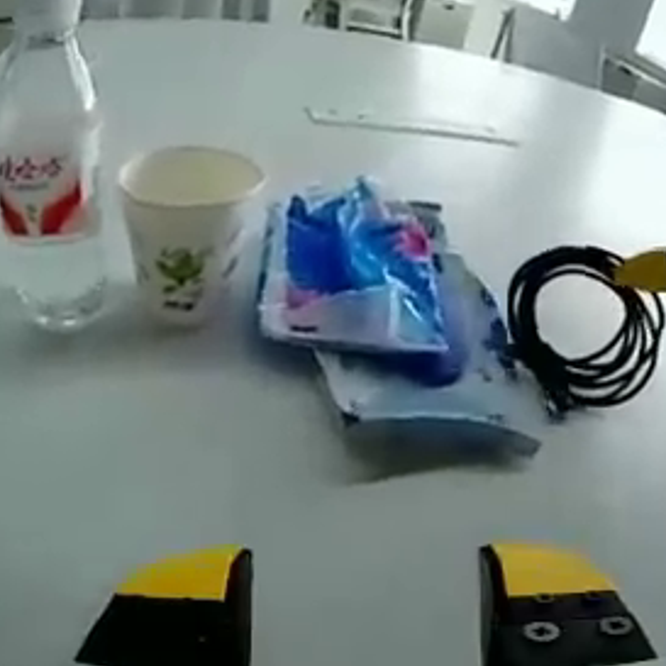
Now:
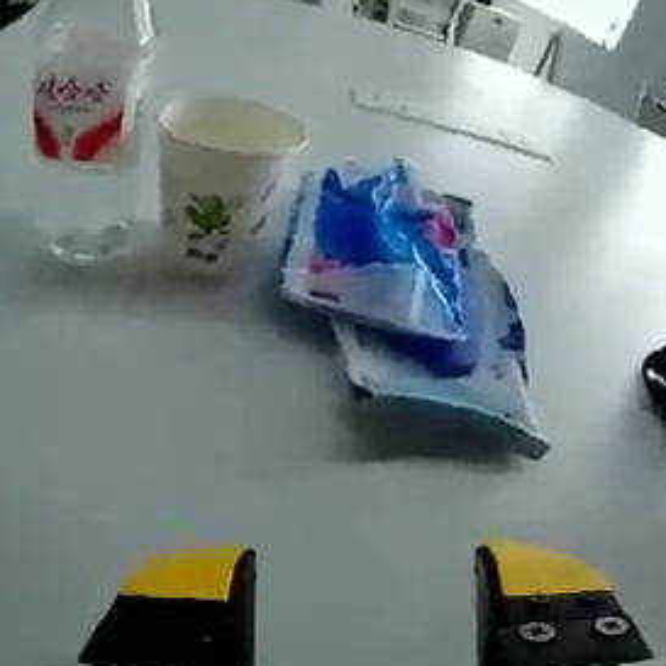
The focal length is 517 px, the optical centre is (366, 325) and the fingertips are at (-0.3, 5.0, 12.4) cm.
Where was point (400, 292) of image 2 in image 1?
[376, 313]
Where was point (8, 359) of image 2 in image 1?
[9, 435]
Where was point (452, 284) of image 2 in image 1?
[428, 293]
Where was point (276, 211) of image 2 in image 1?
[246, 250]
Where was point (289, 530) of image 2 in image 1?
[291, 557]
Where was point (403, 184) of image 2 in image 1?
[368, 200]
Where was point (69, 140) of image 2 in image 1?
[34, 217]
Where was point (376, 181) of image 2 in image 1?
[341, 202]
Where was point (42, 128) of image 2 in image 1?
[6, 207]
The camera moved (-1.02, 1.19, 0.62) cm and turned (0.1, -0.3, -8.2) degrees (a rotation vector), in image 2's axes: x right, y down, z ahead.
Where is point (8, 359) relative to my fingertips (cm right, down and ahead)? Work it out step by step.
In image 1: (9, 435)
Lens distortion: too large to triangulate
Estimated depth: about 18.9 cm
Right of the camera: about -15.9 cm
Down from the camera: about 1.5 cm
Offset = (right, down, depth) - fingertips = (-15.9, 1.5, 18.9) - (-0.3, 5.0, 12.4) = (-15.6, -3.5, 6.5) cm
Would closing now pinch that exact spot? no
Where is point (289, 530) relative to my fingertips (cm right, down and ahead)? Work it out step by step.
In image 1: (291, 557)
Lens distortion: too large to triangulate
Estimated depth: about 18.6 cm
Right of the camera: about -3.0 cm
Down from the camera: about 7.9 cm
Offset = (right, down, depth) - fingertips = (-3.0, 7.9, 18.6) - (-0.3, 5.0, 12.4) = (-2.7, 2.9, 6.2) cm
Would closing now pinch that exact spot? no
